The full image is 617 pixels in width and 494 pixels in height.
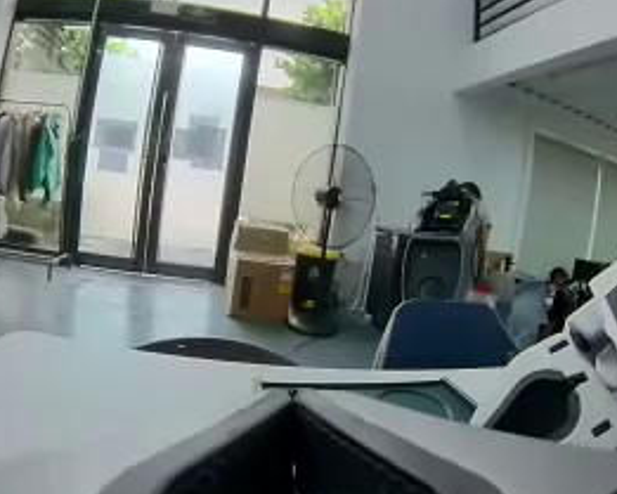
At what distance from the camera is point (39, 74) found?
109.99 inches

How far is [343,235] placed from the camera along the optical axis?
3328mm

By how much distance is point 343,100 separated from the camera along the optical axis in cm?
345.1

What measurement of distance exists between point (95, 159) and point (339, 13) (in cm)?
299.2

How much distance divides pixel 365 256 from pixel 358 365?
135.6 centimetres

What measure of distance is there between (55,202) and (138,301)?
1.436 m

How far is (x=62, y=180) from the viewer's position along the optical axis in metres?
2.970

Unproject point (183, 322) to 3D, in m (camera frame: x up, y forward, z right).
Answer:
(-0.569, 2.533, -0.918)

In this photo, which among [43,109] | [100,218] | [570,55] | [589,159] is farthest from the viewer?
[589,159]

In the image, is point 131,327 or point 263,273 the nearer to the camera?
point 131,327

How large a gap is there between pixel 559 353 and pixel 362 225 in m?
3.095

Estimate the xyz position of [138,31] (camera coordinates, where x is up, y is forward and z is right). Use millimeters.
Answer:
(2131, 2962, -1687)

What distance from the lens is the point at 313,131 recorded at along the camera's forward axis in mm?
3600

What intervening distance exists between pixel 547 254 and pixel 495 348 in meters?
4.314

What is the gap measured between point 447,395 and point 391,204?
3.360 metres

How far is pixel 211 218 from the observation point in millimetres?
3488

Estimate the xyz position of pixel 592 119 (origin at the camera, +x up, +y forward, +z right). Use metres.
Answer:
(1.697, 4.084, 3.977)

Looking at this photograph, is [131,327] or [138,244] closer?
[131,327]

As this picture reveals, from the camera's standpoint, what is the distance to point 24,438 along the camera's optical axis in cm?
28.8

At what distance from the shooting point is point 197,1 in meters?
3.045

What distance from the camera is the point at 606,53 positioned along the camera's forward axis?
202.0cm

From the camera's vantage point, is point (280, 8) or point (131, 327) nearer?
point (131, 327)

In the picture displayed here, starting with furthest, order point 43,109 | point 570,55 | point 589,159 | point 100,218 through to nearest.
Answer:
point 589,159 > point 100,218 > point 43,109 > point 570,55
